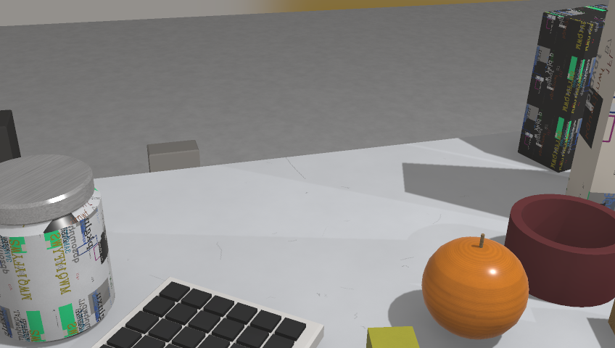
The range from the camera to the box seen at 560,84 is 66.7 cm.
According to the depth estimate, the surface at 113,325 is 46.0 cm from the camera.
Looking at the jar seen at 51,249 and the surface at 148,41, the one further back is the surface at 148,41.
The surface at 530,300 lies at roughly 49.5 cm from the camera.
